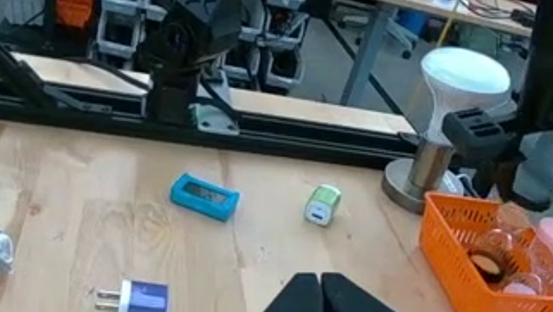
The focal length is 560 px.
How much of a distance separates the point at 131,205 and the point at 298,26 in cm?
183.1

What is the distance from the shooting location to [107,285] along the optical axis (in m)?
0.43

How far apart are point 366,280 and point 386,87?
9.844ft

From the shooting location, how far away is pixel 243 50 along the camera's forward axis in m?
2.28

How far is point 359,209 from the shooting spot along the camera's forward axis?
633 millimetres

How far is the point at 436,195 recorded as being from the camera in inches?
22.93

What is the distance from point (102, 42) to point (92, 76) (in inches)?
60.31

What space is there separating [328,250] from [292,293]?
46.4 cm

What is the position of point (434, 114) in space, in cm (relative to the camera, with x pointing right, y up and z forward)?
(17.7, 4.5, 63.6)

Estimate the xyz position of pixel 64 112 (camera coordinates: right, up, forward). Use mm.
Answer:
(-235, 47, 617)

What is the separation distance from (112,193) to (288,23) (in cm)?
180.2

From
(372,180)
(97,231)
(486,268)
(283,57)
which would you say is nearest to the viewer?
(97,231)

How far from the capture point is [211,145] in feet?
2.19

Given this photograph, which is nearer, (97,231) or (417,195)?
(97,231)

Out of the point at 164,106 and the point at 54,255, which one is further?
the point at 164,106

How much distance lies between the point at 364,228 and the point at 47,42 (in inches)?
90.13

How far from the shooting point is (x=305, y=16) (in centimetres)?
223.4

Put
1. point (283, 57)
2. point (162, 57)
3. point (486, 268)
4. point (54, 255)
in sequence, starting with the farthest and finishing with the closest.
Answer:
point (283, 57)
point (162, 57)
point (486, 268)
point (54, 255)

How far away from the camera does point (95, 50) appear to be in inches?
87.83

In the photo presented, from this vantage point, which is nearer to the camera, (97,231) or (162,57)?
(97,231)

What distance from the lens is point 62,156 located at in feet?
1.89

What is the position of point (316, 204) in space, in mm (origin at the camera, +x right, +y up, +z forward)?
(41, -51, 579)

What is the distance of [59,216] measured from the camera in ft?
1.62
